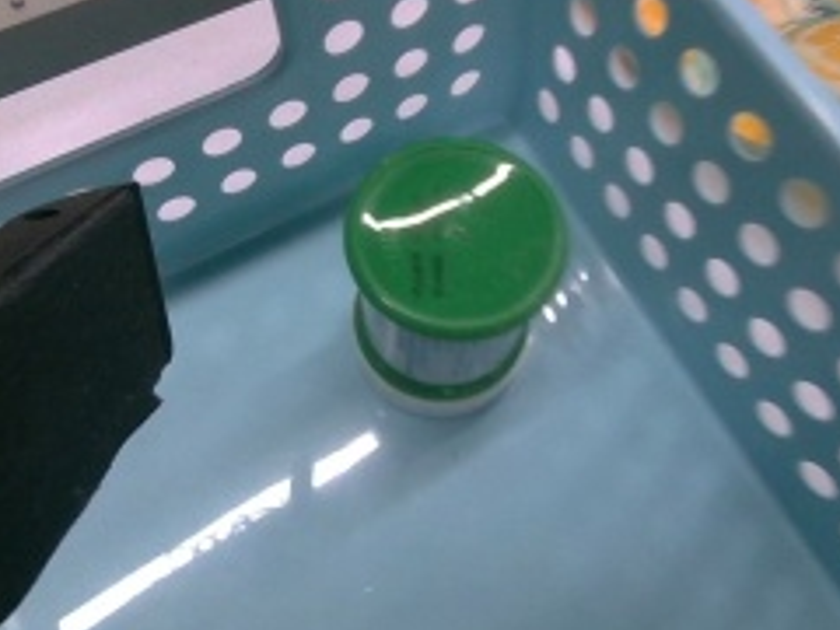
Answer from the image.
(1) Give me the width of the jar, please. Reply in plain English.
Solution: Measured across, the jar comes to 1.5 inches.
